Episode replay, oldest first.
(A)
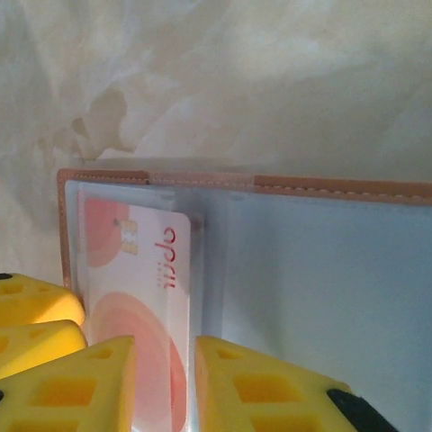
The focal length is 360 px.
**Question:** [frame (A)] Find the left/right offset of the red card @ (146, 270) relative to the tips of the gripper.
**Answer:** left 0.3 in

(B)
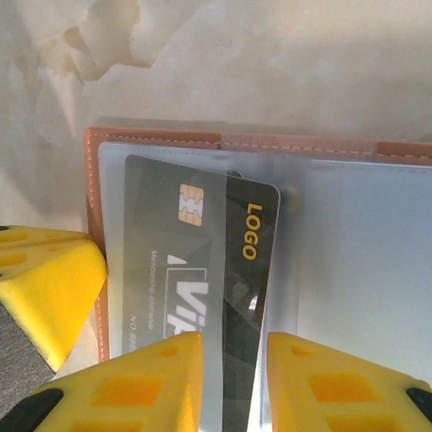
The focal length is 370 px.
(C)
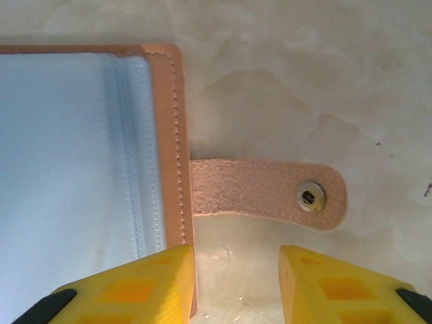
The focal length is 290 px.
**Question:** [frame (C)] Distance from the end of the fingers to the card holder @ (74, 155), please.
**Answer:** 2.5 in

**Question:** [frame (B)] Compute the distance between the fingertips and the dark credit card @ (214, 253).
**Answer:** 1.0 in

